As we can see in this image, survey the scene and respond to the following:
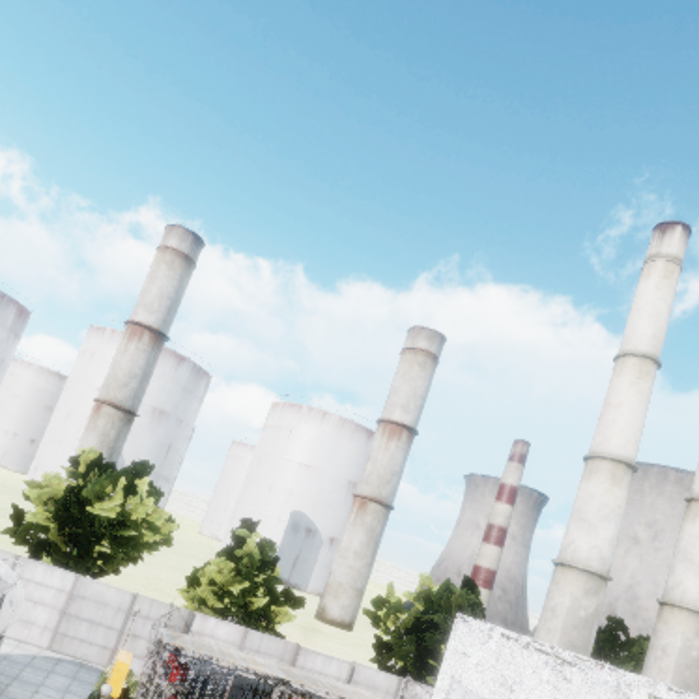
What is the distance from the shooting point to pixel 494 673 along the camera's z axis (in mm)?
22938

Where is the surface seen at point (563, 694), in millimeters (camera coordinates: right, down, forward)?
(7203, 11735, 19163)

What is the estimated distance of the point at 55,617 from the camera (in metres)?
25.7

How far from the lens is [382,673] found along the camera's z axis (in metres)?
29.3

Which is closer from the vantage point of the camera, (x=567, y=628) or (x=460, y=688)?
(x=460, y=688)

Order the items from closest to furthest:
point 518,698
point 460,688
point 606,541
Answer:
point 518,698
point 460,688
point 606,541

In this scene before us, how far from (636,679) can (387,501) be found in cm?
4961

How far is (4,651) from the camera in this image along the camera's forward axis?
76.1ft

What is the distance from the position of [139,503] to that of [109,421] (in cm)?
4409

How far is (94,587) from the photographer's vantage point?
1040 inches

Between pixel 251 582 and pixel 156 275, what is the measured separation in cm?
5609

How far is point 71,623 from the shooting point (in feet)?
84.6

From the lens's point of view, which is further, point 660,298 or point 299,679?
point 660,298

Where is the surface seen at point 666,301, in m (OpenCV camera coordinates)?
(17.67, -2.18, 36.29)

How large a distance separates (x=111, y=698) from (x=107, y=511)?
1091 cm

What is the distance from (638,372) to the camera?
3469 cm

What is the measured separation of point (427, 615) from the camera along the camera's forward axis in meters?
35.7

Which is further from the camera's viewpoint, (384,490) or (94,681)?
(384,490)

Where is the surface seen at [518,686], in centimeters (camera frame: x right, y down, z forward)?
(636, 1282, 2131)

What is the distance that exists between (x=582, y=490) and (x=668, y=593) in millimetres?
7857

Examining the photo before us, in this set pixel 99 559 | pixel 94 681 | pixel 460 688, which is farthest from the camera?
pixel 99 559

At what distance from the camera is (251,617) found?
30342 millimetres

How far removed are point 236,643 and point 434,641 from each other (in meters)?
11.4
